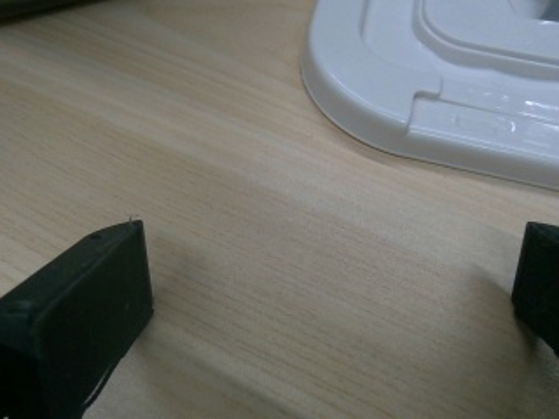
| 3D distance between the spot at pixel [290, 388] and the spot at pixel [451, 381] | 38 mm |
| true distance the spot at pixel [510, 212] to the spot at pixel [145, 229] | 106 mm |
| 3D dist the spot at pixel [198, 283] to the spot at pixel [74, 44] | 111 mm |
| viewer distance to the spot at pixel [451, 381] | 88 mm |
